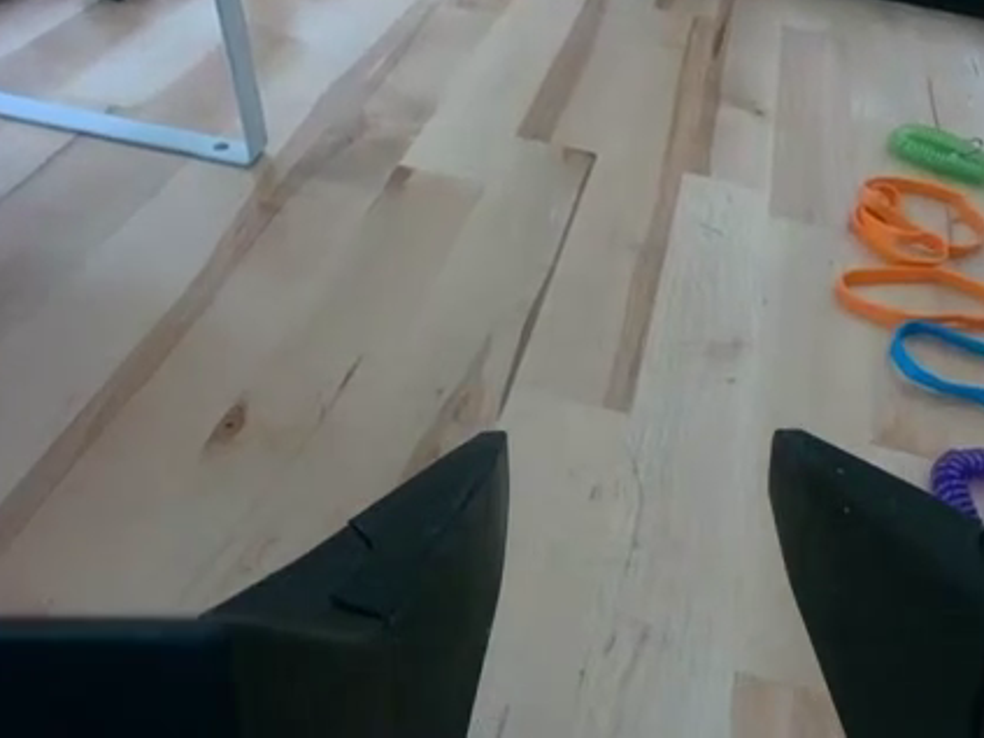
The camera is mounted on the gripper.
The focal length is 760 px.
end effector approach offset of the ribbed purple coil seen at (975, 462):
5.3 in.
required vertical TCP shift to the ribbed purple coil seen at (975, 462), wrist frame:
Down: 3.1 in.
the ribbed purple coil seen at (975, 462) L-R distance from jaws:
Right: 5.1 in.
